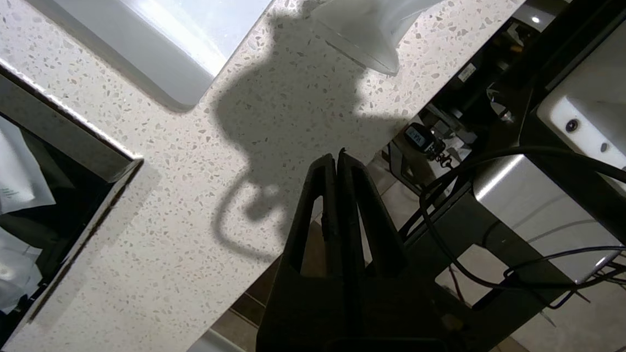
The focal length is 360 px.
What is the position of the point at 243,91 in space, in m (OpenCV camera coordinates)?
(-0.050, -0.062, 0.262)

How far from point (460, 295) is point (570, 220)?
11.6 cm

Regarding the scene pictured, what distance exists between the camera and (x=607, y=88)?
0.25 metres

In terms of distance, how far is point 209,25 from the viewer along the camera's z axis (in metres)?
0.25

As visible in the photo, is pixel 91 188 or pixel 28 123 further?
pixel 91 188

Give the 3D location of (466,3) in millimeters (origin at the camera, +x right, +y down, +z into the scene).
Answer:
(102, -115, 240)

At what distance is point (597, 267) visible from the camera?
0.32 meters

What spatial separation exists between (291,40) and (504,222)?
22.8cm

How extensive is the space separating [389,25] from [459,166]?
15.5 cm

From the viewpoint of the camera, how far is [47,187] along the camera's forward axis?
0.27 metres

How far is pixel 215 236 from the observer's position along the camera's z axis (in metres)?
0.30

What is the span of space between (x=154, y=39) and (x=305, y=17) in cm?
10.9

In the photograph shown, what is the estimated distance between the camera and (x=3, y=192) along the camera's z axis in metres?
0.26

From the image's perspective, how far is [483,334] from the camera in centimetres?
35.8

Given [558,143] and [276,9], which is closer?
[276,9]

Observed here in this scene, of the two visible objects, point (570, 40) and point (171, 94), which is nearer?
point (171, 94)

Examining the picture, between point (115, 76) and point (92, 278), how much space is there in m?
0.19

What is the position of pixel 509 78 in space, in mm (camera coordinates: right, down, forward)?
(187, -92, 343)

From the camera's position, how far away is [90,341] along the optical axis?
349 mm

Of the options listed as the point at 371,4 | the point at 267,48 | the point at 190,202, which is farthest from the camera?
the point at 190,202

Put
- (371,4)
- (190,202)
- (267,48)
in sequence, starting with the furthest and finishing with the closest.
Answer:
(190,202), (267,48), (371,4)

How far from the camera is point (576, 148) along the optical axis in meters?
0.29
